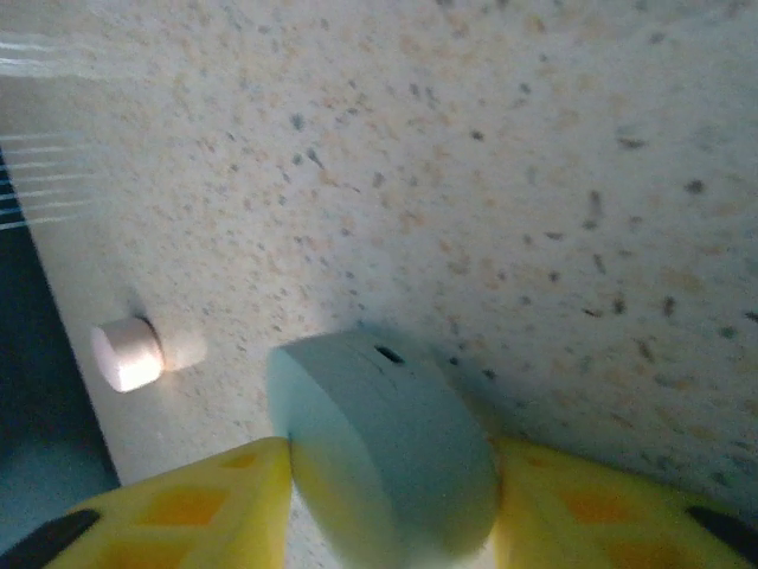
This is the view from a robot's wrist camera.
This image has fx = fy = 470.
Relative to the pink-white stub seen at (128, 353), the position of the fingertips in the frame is lower.
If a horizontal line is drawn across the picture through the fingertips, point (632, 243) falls above it.
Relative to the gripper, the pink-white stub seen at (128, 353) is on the left.
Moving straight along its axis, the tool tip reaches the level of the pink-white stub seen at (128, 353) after 0.14 m.
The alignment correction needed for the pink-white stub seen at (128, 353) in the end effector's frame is 0.14 m to the left and 0.07 m down.
